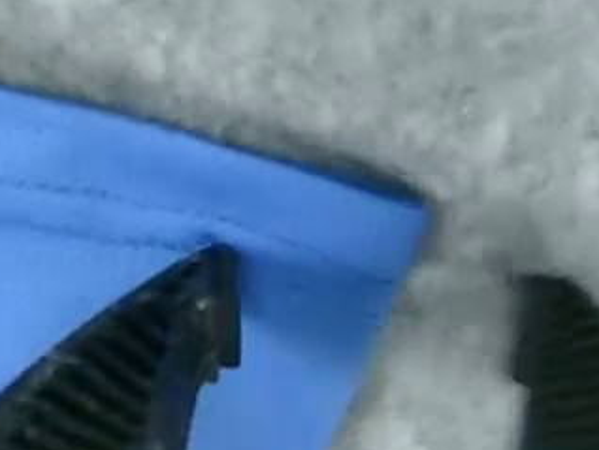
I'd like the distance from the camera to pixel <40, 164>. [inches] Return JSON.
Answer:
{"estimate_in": 5.1}
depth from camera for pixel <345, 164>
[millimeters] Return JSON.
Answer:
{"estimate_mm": 119}
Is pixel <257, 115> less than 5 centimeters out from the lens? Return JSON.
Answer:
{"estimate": false}
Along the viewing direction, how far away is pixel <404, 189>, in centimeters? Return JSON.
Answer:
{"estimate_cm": 11.9}
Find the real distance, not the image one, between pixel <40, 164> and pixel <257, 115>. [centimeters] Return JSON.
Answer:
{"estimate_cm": 3.5}
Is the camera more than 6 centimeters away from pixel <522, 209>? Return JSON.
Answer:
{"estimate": true}
